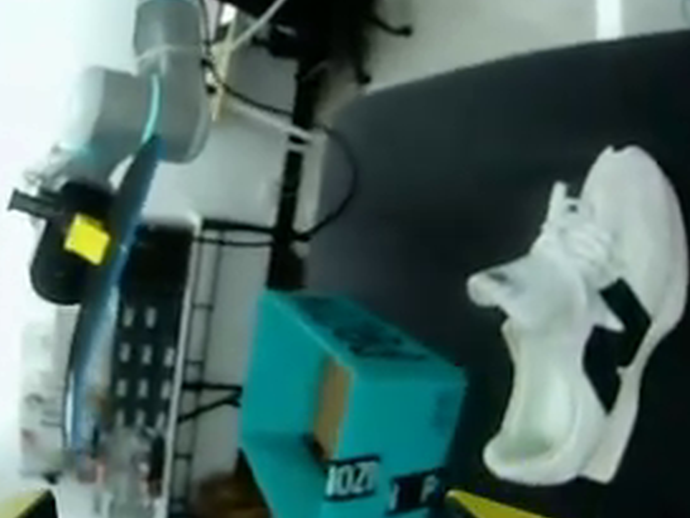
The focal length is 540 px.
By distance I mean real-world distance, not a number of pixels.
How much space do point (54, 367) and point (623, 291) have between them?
343.1 cm

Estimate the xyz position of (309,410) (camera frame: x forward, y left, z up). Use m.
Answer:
(0.990, 0.064, -0.289)

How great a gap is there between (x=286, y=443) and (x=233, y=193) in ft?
8.485

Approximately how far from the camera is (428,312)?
723 mm

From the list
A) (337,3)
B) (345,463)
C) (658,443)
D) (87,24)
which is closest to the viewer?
(658,443)

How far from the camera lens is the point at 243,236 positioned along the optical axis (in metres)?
3.397

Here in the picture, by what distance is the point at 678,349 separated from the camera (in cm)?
37.5

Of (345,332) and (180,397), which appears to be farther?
(180,397)

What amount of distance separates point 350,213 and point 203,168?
245.8 centimetres

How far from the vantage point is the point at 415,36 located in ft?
7.601

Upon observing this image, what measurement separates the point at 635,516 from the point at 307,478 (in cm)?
58.2

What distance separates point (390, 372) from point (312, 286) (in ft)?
1.806

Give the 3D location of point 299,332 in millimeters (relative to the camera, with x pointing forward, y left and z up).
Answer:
(957, 81, -133)

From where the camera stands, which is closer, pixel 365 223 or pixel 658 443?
pixel 658 443

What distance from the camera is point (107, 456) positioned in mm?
3152

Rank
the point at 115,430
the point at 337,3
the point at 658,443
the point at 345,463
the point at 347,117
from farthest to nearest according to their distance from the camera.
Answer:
the point at 115,430 → the point at 337,3 → the point at 347,117 → the point at 345,463 → the point at 658,443

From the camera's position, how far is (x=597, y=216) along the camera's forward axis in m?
0.398

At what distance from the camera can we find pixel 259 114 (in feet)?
9.303

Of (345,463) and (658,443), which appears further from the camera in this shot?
(345,463)

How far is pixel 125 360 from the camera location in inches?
113.25

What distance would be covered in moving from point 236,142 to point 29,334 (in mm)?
1824

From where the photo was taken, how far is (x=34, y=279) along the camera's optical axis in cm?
41.7

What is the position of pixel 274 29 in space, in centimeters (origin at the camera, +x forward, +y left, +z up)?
(253.4, 32.4, 118.0)
